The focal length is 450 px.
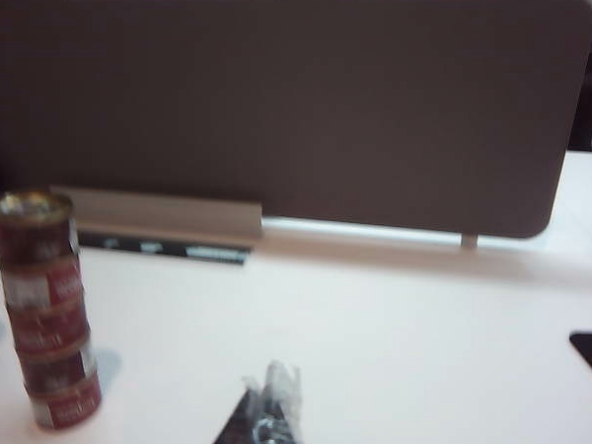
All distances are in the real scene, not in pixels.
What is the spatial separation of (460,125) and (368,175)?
0.144 meters

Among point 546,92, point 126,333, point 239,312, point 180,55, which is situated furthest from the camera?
point 180,55

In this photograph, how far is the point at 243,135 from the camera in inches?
27.18

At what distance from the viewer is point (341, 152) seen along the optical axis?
2.187 feet

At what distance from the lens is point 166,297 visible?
0.554 m

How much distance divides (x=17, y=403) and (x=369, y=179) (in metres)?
0.502

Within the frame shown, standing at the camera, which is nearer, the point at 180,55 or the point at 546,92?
the point at 546,92

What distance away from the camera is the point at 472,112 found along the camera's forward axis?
60.6 centimetres

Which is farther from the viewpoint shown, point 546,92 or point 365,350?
point 546,92

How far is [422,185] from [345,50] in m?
0.221

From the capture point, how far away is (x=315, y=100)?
645 millimetres

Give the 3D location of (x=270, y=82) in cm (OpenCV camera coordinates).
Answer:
(-3.6, -20.2, 64.9)

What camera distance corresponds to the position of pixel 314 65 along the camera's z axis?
0.626m

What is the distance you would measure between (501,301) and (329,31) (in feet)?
1.359

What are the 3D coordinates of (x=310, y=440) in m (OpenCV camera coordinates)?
(0.011, 0.174, 0.360)

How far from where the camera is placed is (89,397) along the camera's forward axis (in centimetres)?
37.5

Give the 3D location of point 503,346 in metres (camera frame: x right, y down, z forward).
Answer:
(0.217, 0.130, 0.467)

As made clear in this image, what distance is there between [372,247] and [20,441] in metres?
0.492

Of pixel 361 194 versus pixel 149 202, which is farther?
pixel 149 202

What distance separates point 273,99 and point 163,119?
18.4 cm

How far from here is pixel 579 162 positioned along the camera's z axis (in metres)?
1.184

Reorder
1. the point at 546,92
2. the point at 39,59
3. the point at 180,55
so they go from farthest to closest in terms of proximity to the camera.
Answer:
1. the point at 39,59
2. the point at 180,55
3. the point at 546,92

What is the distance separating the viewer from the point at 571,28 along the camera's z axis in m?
0.542
